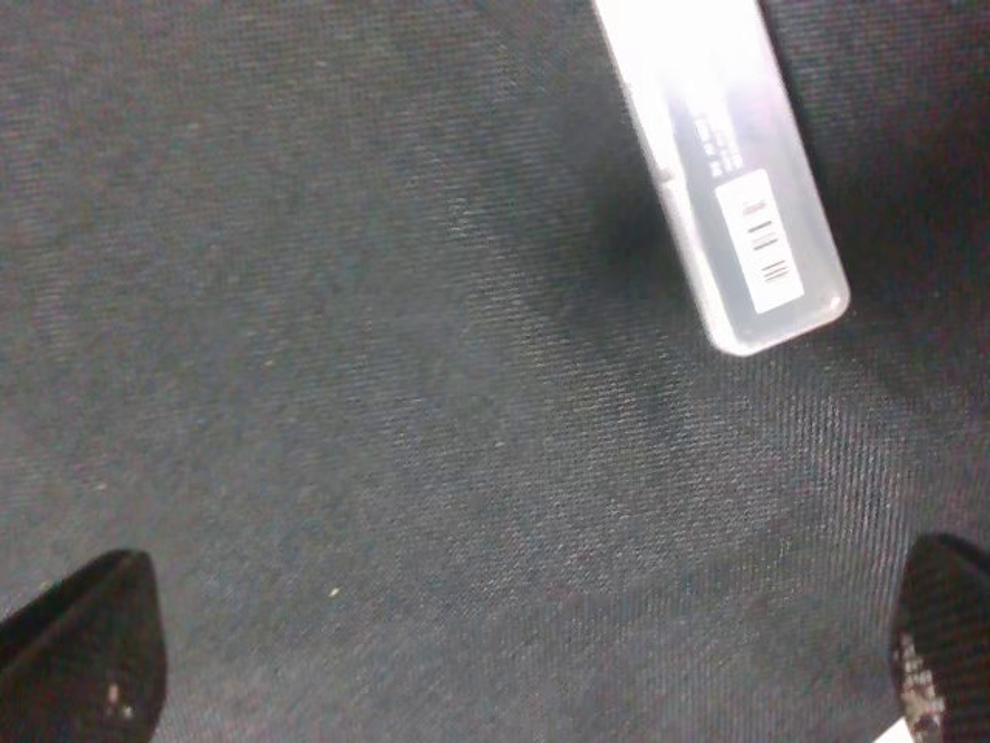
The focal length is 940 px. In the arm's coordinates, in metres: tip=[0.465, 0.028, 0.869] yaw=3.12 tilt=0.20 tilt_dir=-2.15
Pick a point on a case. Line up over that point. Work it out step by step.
Case: pixel (721, 172)
Where the gripper would land: (463, 374)
Offset right in the image ≈ 0.064 m
Offset up in the image ≈ 0.052 m
Image right, in the arm's axes = (cos(yaw), sin(yaw)) = (cos(3.12), sin(3.12)) = (-1.000, 0.022)
Image up, in the arm's axes = (-sin(yaw), cos(yaw)) = (-0.022, -1.000)
Move = offset right × image right + offset up × image up = 0.064 × (-1.000, 0.022) + 0.052 × (-0.022, -1.000) = (-0.065, -0.051) m
Goal = tip + move = (0.465, 0.028) + (-0.065, -0.051) = (0.400, -0.023) m
Distance to move = √((-0.065)² + (-0.051)²) = 0.083 m
Lined up already (within 0.02 m)? 0.083 ≥ 0.02, so no
